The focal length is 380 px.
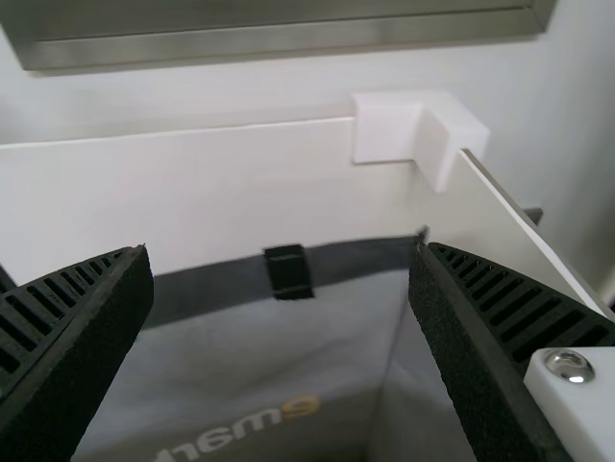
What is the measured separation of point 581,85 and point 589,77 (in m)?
0.013

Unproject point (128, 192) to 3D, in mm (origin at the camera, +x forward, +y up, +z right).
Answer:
(402, 40, -192)

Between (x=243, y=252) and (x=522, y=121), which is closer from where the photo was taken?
(x=243, y=252)

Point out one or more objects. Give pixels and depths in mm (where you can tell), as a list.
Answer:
- white corner bracket (384, 126): 369 mm
- bag (327, 328)

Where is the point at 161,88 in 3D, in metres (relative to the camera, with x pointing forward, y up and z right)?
(0.492, 0.186, -0.192)

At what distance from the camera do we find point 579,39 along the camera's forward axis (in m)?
0.541

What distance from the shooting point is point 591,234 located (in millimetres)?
809

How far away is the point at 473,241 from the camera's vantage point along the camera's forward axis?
306 millimetres

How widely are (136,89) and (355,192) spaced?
0.315m

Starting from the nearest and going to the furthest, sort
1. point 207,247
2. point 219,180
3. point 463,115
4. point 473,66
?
point 463,115 < point 219,180 < point 207,247 < point 473,66

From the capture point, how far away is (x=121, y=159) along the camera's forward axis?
1.231 feet

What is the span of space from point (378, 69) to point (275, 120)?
0.160m

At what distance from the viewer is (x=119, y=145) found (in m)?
0.366

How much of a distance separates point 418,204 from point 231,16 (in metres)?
0.307

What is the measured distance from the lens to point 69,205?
40.3cm

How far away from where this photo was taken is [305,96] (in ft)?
1.721

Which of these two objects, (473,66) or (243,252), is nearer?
(243,252)

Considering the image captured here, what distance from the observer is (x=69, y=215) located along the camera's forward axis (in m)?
0.411
